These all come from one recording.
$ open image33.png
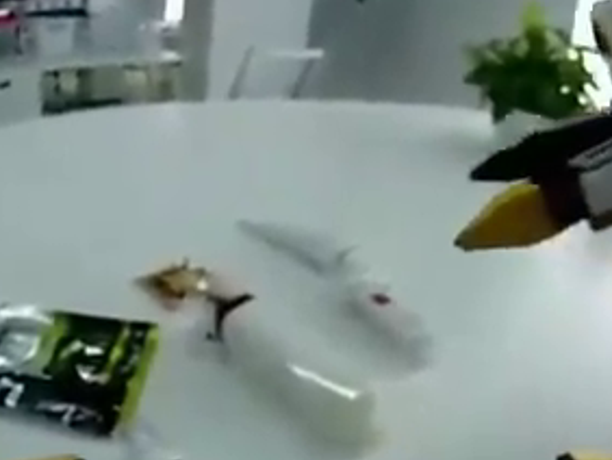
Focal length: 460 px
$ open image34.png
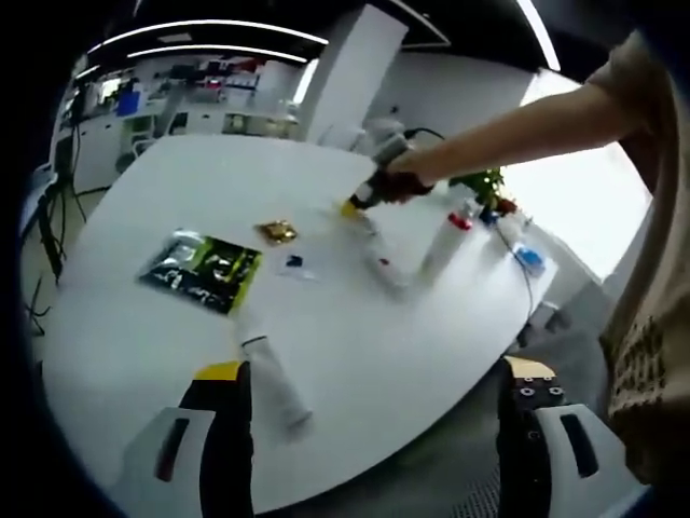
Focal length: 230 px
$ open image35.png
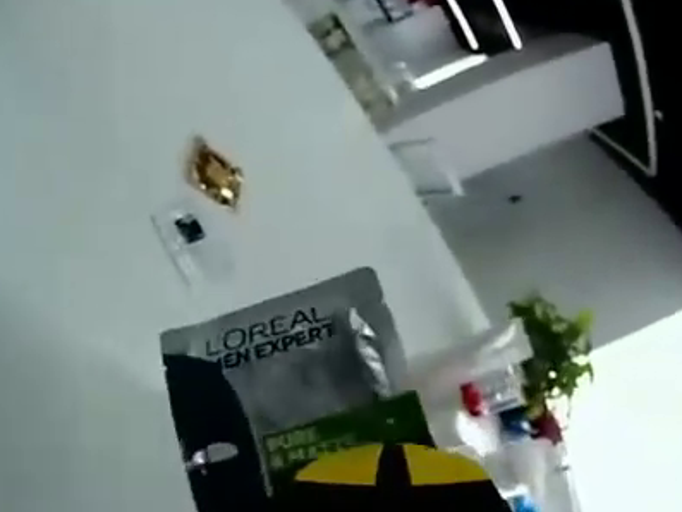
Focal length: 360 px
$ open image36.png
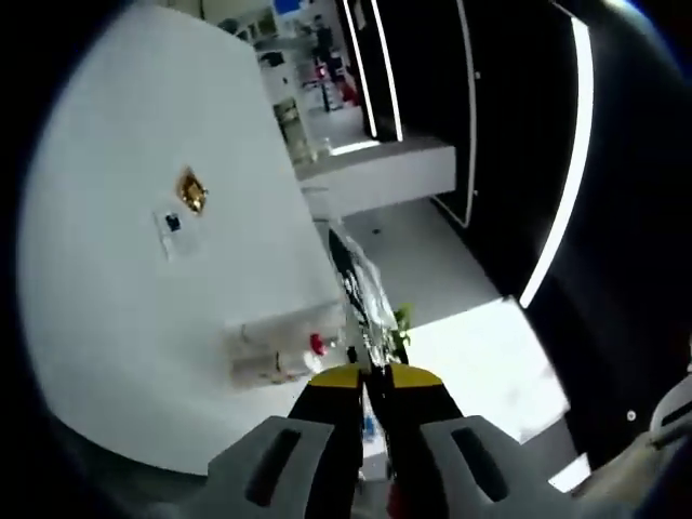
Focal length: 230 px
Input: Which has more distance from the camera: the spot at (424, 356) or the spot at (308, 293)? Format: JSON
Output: {"answer": "spot at (424, 356)"}
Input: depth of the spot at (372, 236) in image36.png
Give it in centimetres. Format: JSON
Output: {"answer_cm": 350.9}
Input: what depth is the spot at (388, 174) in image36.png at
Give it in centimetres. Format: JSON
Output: {"answer_cm": 279.0}
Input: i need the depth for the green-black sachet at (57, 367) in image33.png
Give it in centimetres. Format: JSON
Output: {"answer_cm": 29.7}
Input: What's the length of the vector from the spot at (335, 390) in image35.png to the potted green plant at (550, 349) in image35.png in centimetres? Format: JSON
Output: {"answer_cm": 96.1}
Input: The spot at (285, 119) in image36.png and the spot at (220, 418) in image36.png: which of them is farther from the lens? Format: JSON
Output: {"answer": "spot at (285, 119) in image36.png"}
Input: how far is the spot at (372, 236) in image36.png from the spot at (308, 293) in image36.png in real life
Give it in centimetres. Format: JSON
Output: {"answer_cm": 277.2}
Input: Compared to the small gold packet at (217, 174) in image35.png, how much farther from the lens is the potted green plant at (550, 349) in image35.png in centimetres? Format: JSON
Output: {"answer_cm": 54.5}
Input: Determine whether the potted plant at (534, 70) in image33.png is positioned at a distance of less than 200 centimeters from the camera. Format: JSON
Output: {"answer": true}
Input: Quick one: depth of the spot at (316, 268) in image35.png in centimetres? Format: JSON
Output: {"answer_cm": 42.0}
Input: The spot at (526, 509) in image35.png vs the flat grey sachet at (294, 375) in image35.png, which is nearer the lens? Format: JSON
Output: {"answer": "flat grey sachet at (294, 375) in image35.png"}
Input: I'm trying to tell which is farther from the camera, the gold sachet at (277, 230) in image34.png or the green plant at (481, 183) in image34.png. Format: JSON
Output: {"answer": "green plant"}
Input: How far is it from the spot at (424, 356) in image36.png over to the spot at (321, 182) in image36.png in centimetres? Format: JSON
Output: {"answer_cm": 239.5}
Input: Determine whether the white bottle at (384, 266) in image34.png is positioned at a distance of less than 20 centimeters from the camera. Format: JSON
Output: {"answer": false}
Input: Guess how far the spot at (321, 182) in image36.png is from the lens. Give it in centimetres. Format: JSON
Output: {"answer_cm": 270.3}
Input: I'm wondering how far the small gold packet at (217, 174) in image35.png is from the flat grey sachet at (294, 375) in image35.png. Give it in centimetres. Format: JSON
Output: {"answer_cm": 24.5}
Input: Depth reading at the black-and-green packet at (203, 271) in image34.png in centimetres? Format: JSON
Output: {"answer_cm": 23.7}
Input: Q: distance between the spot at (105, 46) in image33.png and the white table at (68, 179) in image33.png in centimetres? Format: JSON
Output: {"answer_cm": 263.7}
